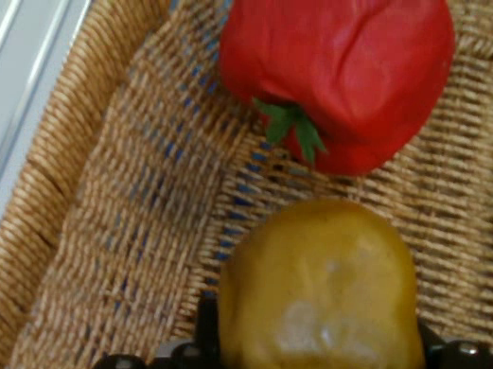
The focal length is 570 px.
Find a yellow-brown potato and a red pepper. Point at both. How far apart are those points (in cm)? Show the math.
Yellow-brown potato: at (319, 319), depth ≈ 13.5 cm
Red pepper: at (348, 75), depth ≈ 17.6 cm
Offset in the image plane ≈ 7.0 cm
Depth offset = 17.6 - 13.5 = 4.1 cm
Distance = √(offset in the image plane² + depth offset²) = √(7.0² + 4.1²) = 8.1 cm
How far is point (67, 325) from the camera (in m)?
0.20
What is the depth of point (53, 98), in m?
0.18
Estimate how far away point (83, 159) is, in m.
0.20
